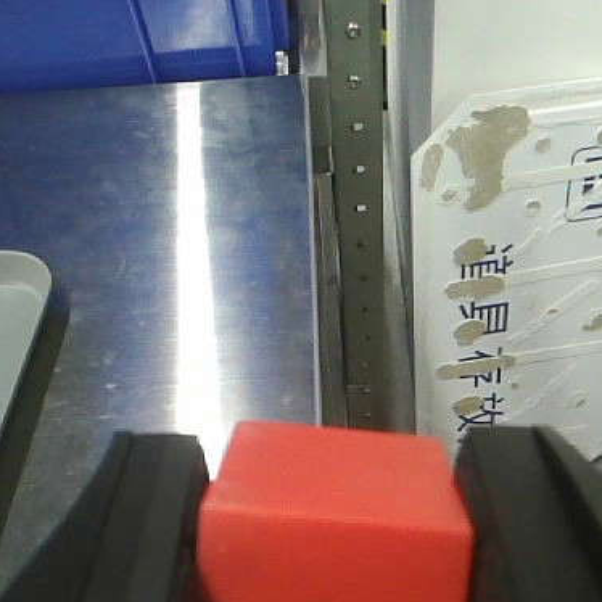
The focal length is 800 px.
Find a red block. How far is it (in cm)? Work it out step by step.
Location: (337, 535)
Endpoints: (198, 551), (470, 551)
Apparent size = 470 - 198 = 272 px
Actual size ≈ 3.2 cm
Depth = focal length * actual size / apparent size = 800 * 3.2 / 272 = 9.4 cm
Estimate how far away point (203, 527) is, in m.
0.094
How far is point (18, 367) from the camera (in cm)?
34.8
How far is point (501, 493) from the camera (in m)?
0.098
